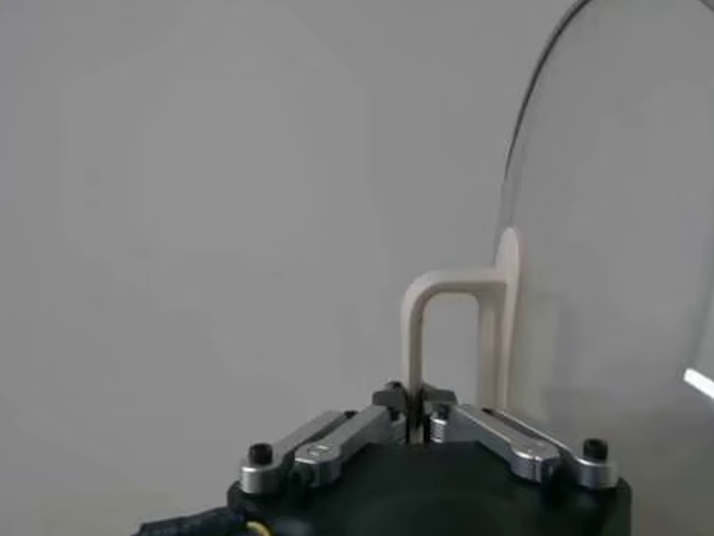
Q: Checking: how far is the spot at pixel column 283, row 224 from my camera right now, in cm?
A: The depth is 60.6 centimeters.
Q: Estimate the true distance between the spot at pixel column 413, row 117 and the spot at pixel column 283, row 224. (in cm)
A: approx 19.5 centimeters
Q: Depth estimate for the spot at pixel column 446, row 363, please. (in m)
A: 0.627 meters from the camera.
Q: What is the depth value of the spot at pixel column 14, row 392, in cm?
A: Roughly 71.9 centimeters.
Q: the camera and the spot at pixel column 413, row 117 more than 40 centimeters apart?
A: yep
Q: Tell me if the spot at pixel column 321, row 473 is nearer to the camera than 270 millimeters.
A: yep
